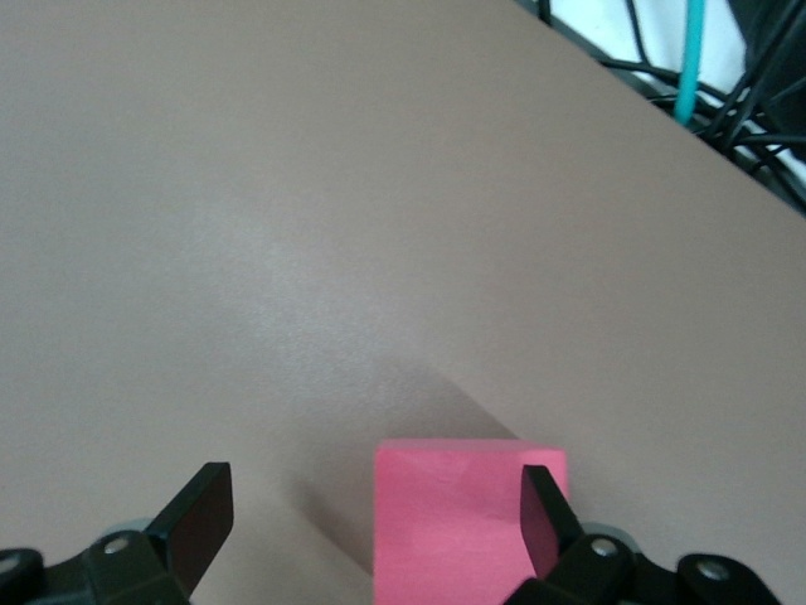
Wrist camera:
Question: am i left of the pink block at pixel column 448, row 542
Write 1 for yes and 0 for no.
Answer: 1

